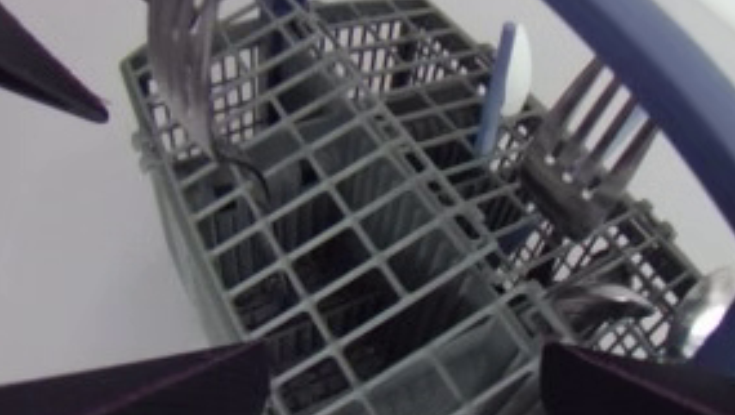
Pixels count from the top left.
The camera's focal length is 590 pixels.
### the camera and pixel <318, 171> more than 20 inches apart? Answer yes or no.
no

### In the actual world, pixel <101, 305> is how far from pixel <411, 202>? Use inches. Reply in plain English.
approx 7 inches

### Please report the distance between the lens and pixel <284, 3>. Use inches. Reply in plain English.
Its depth is about 9 inches.

